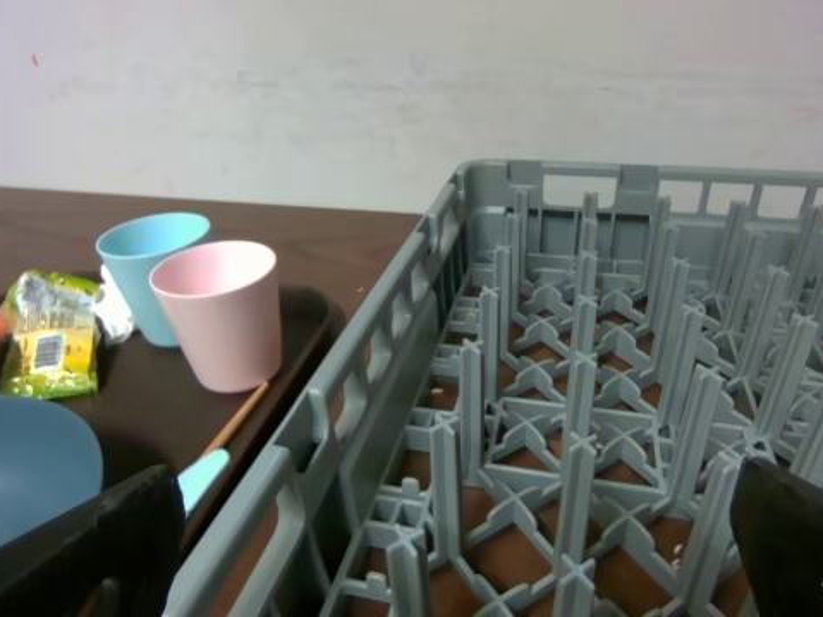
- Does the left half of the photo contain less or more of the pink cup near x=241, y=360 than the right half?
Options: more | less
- more
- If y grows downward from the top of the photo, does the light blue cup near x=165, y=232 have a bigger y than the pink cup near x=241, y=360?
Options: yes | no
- no
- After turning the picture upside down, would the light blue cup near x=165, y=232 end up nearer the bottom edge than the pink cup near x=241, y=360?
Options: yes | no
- yes
